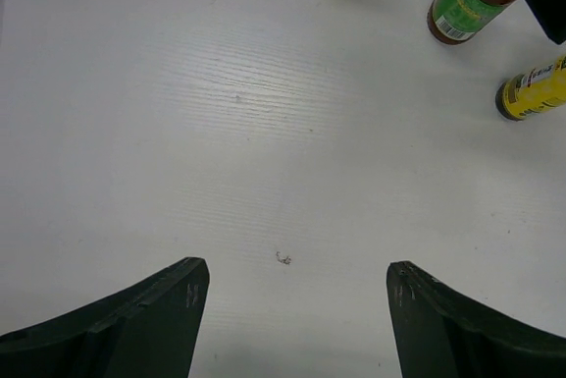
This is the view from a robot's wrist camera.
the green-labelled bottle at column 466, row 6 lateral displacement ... right: 13 cm
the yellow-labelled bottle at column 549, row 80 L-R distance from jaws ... right: 20 cm
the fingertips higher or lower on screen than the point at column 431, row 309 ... higher
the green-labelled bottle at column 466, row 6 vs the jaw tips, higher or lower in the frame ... higher
